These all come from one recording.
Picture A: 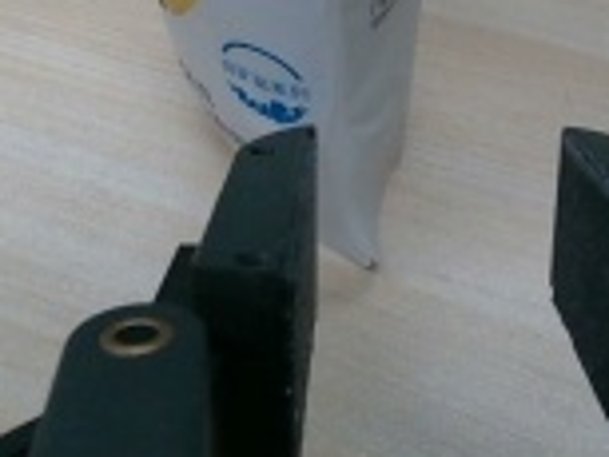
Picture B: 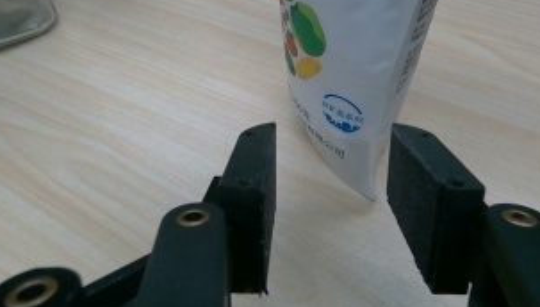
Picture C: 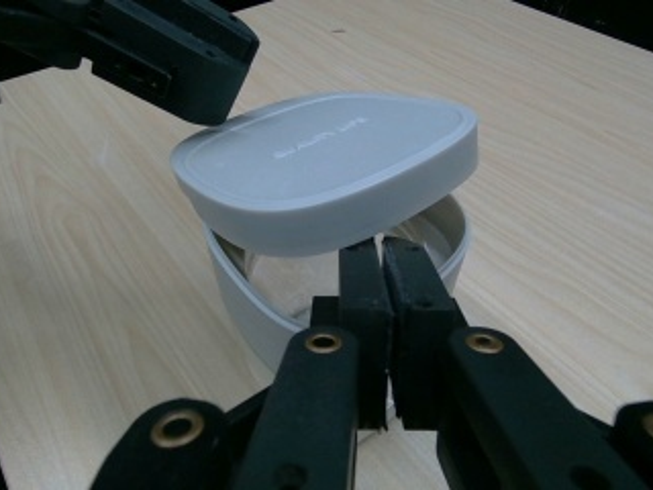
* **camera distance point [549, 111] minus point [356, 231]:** 26.7 centimetres
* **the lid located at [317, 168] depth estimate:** 10.0 centimetres
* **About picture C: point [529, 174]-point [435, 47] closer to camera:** point [529, 174]
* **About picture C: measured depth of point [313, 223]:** 9.1 centimetres
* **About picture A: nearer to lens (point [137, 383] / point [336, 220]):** point [137, 383]
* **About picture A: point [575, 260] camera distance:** 9.7 centimetres
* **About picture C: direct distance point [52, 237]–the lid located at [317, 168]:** 23.9 centimetres
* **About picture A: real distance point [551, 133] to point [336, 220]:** 6.1 centimetres
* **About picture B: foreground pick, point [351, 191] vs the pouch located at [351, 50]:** the pouch located at [351, 50]
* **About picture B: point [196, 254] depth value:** 6.2 centimetres
